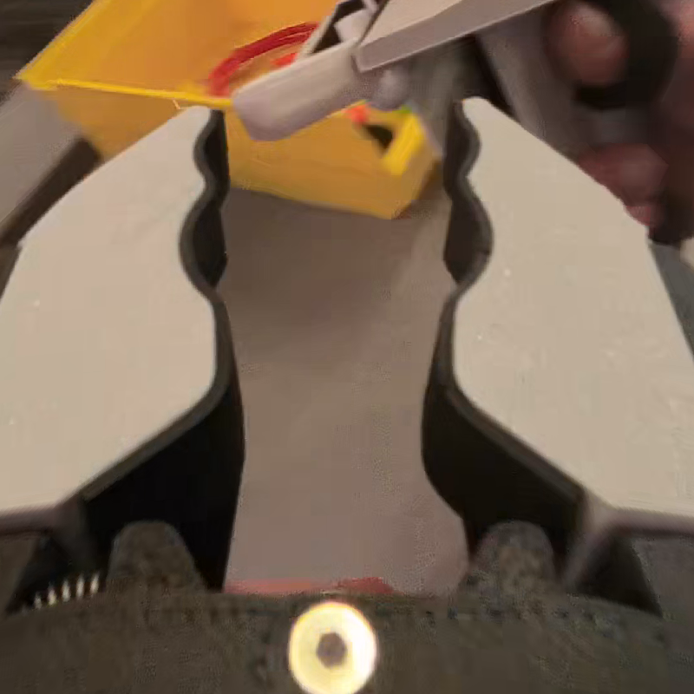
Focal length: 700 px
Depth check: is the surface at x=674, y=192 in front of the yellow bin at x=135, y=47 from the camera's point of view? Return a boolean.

true

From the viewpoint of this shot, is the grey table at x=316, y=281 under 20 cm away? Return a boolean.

false

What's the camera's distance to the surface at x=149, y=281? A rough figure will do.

9 cm from the camera.

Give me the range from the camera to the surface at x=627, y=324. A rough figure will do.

Roughly 8 cm.

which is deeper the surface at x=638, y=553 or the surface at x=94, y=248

That's the surface at x=94, y=248.

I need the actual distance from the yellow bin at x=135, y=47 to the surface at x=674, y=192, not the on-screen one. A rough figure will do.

Straight line: 45 cm.

